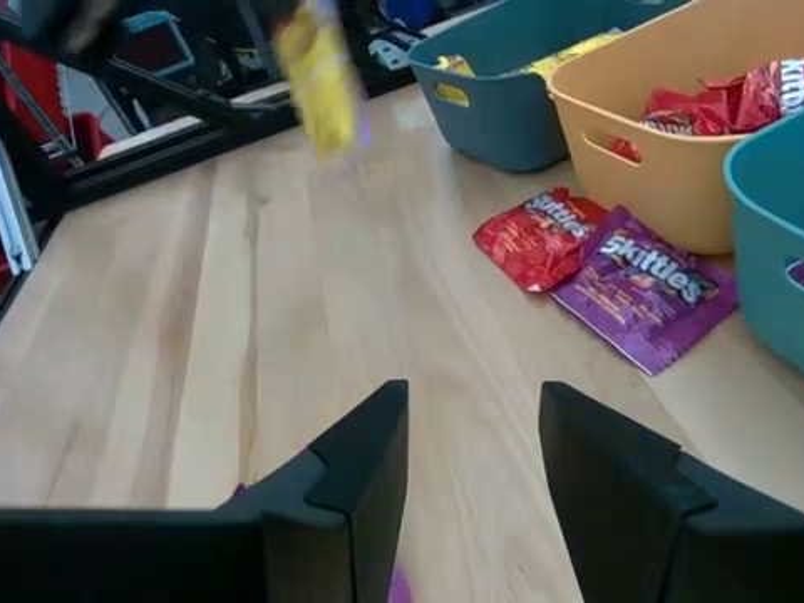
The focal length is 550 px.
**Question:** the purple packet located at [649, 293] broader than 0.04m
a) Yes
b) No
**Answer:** a

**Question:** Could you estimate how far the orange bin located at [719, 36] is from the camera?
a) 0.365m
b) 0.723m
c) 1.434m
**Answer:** a

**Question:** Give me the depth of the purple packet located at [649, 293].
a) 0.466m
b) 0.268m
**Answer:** b

